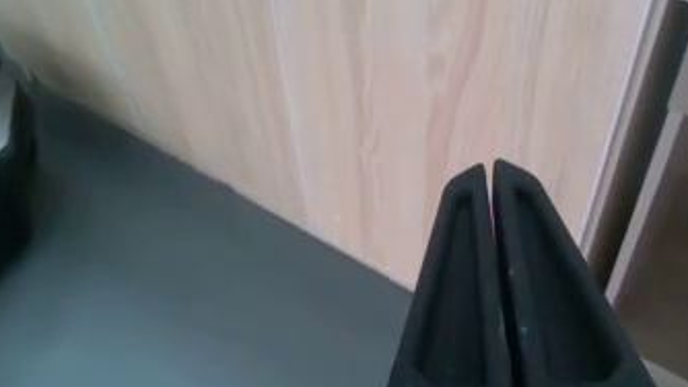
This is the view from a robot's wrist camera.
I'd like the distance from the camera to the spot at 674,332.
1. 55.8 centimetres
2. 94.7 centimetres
2. 94.7 centimetres

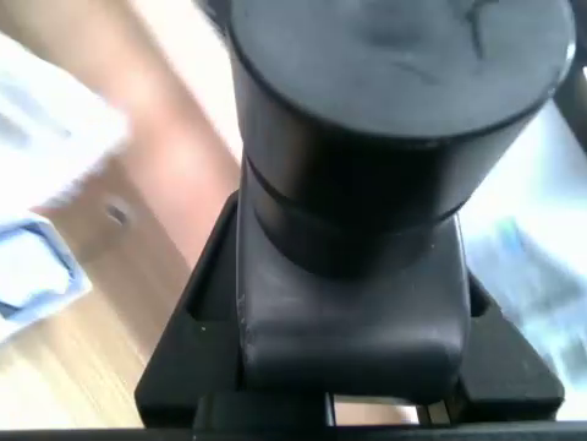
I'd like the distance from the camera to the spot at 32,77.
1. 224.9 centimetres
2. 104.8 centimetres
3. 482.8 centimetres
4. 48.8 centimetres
4. 48.8 centimetres

